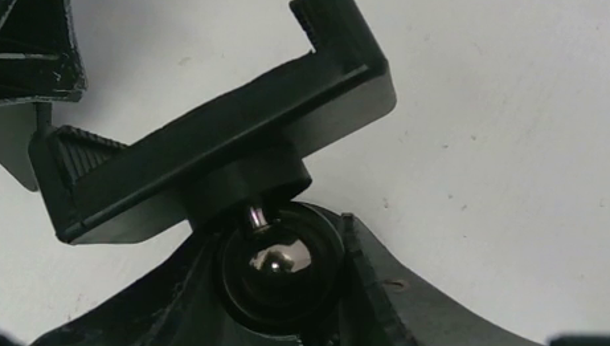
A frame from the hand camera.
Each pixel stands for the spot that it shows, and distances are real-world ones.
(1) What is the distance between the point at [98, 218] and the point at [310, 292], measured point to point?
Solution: ~0.045 m.
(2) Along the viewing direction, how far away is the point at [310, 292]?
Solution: ~0.116 m.
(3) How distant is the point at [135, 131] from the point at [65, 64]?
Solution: ~0.084 m.
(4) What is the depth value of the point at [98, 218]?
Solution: ~0.111 m.
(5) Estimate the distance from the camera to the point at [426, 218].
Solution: ~0.321 m.
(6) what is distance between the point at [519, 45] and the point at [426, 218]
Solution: ~0.120 m.
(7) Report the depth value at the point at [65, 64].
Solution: ~0.261 m.
